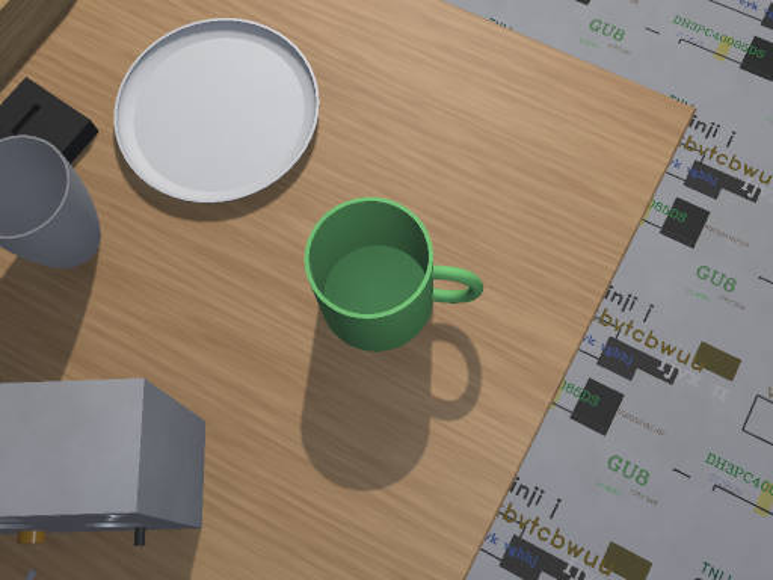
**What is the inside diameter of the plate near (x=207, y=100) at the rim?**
about 17 cm

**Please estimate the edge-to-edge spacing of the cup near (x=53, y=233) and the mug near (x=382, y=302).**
about 17 cm

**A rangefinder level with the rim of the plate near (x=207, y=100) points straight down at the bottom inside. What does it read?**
about 1 cm

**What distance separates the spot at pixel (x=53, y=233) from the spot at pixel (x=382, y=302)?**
about 25 cm

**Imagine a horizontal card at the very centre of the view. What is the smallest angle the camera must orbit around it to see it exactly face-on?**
about 18 degrees

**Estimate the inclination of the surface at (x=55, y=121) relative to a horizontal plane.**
about 0 degrees

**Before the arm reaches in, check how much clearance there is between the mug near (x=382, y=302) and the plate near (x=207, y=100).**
about 8 cm

